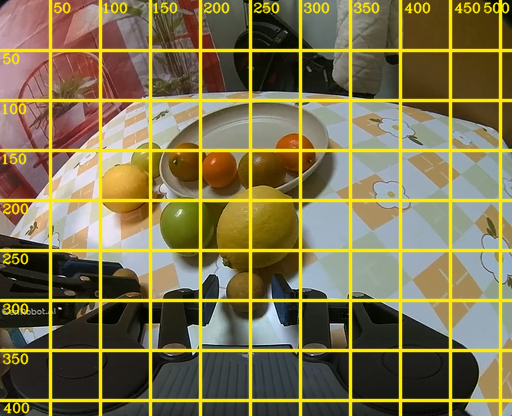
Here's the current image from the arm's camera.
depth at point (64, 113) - 67.1cm
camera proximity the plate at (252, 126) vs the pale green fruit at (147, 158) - the pale green fruit
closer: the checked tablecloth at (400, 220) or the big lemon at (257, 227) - the big lemon
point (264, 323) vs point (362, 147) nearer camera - point (264, 323)
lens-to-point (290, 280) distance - 17.8cm
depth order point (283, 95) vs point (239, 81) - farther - point (239, 81)
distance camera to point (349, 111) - 31.6cm
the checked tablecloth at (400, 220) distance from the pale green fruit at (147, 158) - 28.5cm
